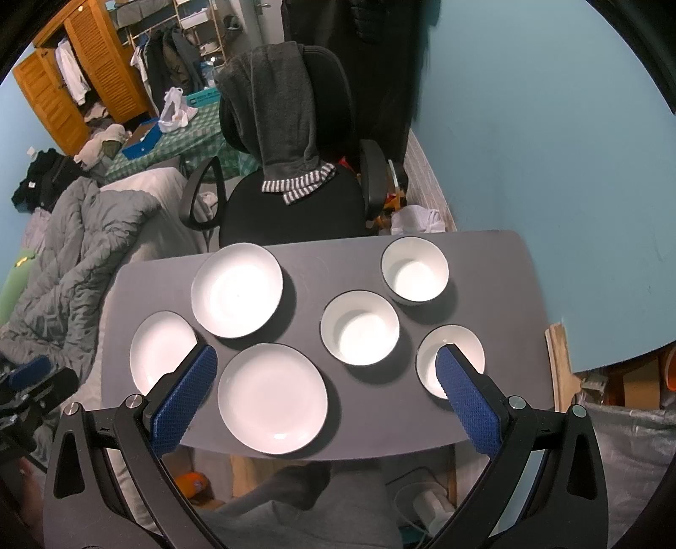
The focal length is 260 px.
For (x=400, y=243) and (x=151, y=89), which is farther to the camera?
(x=151, y=89)

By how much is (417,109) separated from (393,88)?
0.207m

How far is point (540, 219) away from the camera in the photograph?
41.5 cm

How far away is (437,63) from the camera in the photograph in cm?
64.0

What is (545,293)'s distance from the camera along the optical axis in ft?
1.213

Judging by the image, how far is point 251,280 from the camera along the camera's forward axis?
1.353 feet

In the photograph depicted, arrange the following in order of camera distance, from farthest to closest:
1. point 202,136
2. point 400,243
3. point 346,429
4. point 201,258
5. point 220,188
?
point 202,136
point 220,188
point 201,258
point 400,243
point 346,429

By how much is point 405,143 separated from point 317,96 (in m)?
0.603

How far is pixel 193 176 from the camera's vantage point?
2.191 feet

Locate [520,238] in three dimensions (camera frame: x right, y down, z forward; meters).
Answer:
(0.392, -0.071, 0.422)

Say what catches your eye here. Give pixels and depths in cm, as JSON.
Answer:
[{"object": "plates", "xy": [273, 397], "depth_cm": 35.1}, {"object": "bowls", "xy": [360, 334], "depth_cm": 37.8}]

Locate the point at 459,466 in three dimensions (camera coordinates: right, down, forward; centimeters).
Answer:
(52.7, 76.6, 73.0)

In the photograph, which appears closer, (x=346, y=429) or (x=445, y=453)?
(x=346, y=429)

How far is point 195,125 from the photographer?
1269 mm

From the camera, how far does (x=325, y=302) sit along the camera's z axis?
16.11 inches

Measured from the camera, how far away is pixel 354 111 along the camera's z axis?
0.664 metres

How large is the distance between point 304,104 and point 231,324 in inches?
24.86

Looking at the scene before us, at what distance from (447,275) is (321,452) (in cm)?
32.6
